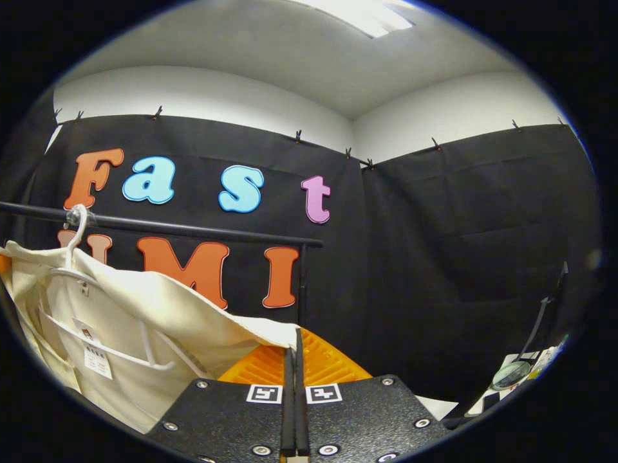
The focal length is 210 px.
Need to know the nearer one: the garment at column 135, row 308 or the rail at column 187, row 229. Tell me briefly.
the garment
What distance separates point column 427, row 322 from the camera? Tell me briefly.
82.0 cm or so.
Which lies at the greater depth: point column 231, row 129 or point column 297, row 354? Tell me briefly.
The farther one is point column 231, row 129.
